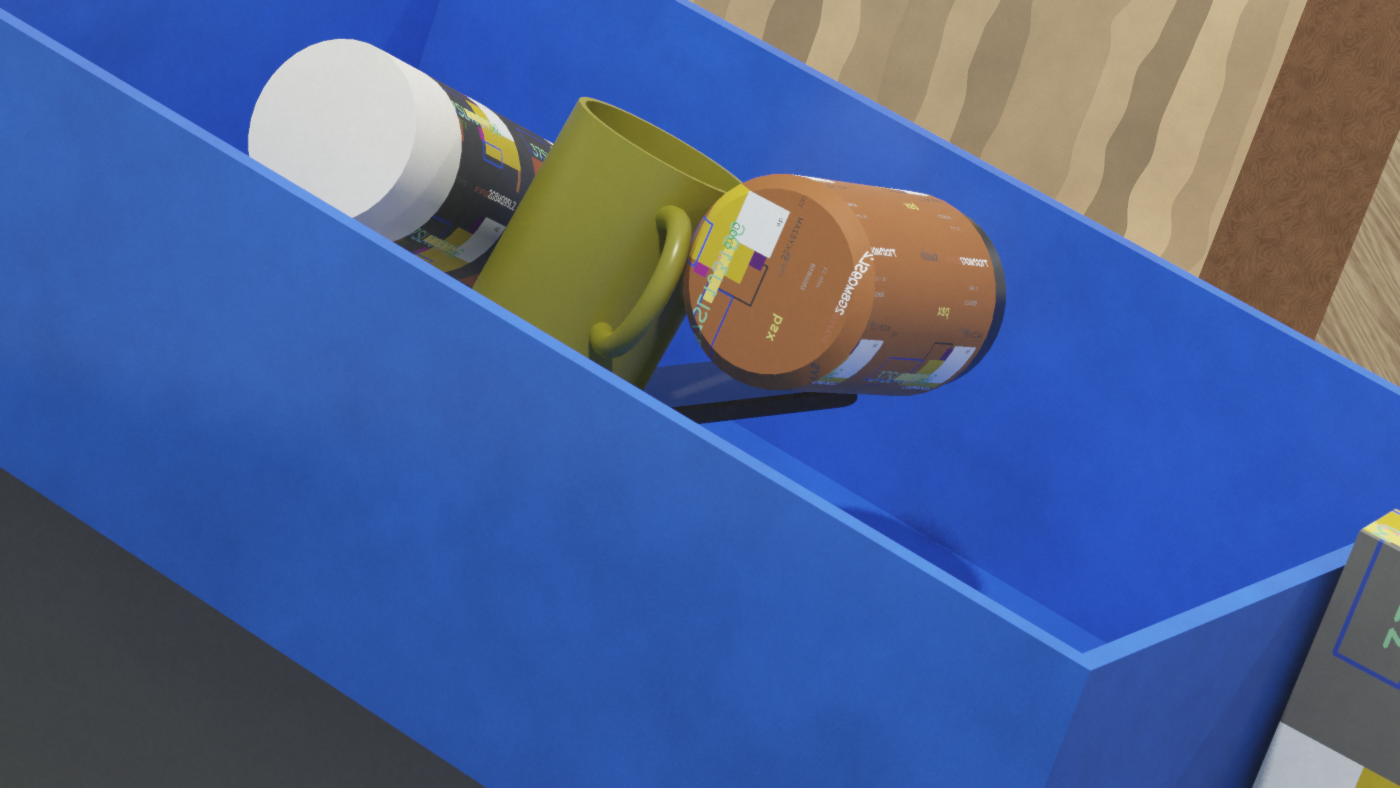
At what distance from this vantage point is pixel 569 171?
5.971ft

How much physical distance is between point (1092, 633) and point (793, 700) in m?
0.408

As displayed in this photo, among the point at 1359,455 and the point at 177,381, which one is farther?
the point at 1359,455

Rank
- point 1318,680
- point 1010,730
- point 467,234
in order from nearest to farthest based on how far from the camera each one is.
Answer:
point 1010,730 < point 1318,680 < point 467,234

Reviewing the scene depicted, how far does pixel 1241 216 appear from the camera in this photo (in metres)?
3.673

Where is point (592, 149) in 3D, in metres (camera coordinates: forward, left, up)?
(1.814, 0.043, 0.098)

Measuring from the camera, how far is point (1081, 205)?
249.3 centimetres

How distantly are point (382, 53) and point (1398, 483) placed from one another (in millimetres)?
465

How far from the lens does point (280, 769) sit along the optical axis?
1670 mm

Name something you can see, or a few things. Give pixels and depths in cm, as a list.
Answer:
- jar (841,288): 175.5 cm

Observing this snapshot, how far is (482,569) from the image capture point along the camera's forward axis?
5.552 feet

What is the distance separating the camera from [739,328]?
1775 millimetres

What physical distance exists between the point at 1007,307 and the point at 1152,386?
0.078m

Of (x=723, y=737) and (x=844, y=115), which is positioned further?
(x=844, y=115)

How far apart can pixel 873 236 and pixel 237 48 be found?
0.401 meters

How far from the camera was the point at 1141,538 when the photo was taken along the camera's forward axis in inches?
78.14

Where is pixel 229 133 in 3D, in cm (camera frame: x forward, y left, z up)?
(206.5, 21.4, 11.8)

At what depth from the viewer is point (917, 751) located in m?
1.596
